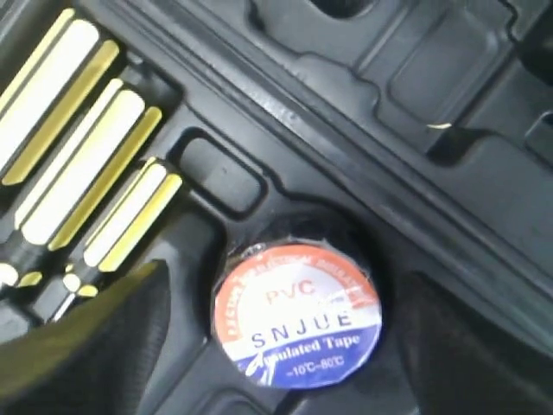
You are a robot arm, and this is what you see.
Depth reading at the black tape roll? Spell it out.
One hundred twenty-eight millimetres
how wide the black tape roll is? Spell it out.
Fifty millimetres
